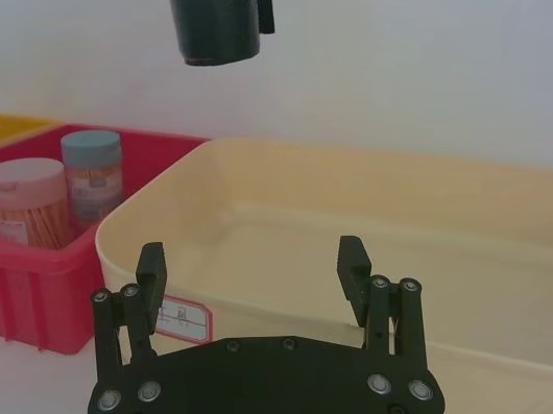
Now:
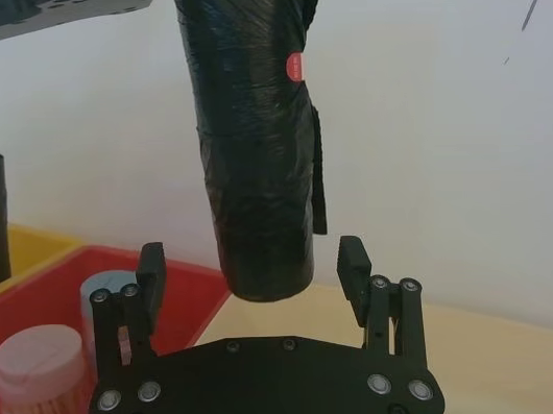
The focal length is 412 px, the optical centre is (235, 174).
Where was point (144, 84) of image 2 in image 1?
out of view
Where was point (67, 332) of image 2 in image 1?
[50, 162]
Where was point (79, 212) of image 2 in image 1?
[56, 99]
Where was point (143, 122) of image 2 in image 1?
[112, 1]
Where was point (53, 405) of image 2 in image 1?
[42, 214]
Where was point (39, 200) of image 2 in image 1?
[15, 92]
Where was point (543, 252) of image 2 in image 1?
[479, 97]
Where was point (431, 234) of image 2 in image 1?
[382, 88]
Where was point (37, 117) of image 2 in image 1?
[6, 5]
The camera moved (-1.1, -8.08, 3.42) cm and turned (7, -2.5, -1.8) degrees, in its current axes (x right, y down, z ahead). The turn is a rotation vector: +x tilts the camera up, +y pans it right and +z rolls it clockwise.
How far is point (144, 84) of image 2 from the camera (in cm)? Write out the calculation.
In image 1: out of view, so can't triangulate
Depth ~ 41.9 cm
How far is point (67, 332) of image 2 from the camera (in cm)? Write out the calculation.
In image 1: (50, 162)
Lens distortion: small
With the camera's turn undone = (50, 162) rotated by (-7, 2.5, 1.8) degrees = (70, 207)
Parallax in y = 207 - 332 = -125 px
Pixels from centre = 207 - 174 = 33 px
Depth = (focal length * move down - pixels from centre * move ahead) / parallax = (412 * (-8.08) - 33 * 3.42) / (-125) = (-3328.96 - 112.86) / (-125) = -3441.82 / (-125) = 27.5 cm
